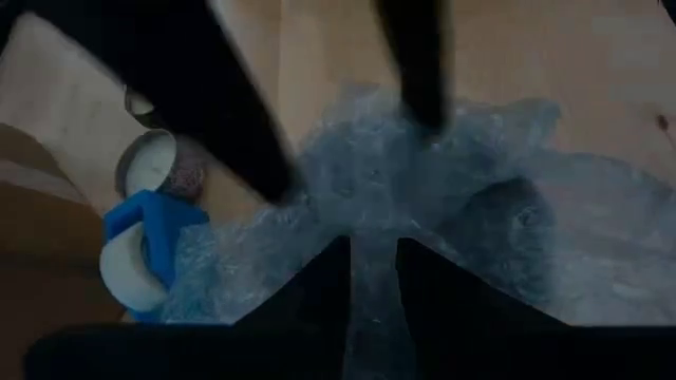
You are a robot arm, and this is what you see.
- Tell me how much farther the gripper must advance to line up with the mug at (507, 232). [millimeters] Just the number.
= 56
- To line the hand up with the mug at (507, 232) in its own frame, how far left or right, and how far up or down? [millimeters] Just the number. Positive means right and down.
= (73, 21)
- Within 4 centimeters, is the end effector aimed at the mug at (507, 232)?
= No.
